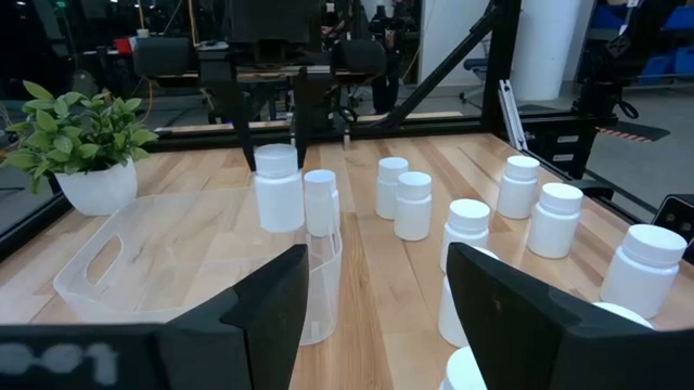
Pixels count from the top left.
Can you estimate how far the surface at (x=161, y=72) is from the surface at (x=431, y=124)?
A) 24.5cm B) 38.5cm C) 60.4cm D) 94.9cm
C) 60.4cm

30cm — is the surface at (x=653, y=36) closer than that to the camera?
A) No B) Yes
A) No

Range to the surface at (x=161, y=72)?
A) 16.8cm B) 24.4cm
B) 24.4cm

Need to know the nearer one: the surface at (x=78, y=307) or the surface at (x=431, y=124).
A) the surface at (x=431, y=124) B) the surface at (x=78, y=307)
B) the surface at (x=78, y=307)

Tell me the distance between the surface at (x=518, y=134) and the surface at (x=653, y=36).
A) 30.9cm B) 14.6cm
A) 30.9cm

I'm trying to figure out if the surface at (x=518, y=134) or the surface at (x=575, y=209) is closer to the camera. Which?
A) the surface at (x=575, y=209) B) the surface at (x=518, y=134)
A) the surface at (x=575, y=209)

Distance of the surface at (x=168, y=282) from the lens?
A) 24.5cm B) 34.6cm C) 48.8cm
B) 34.6cm

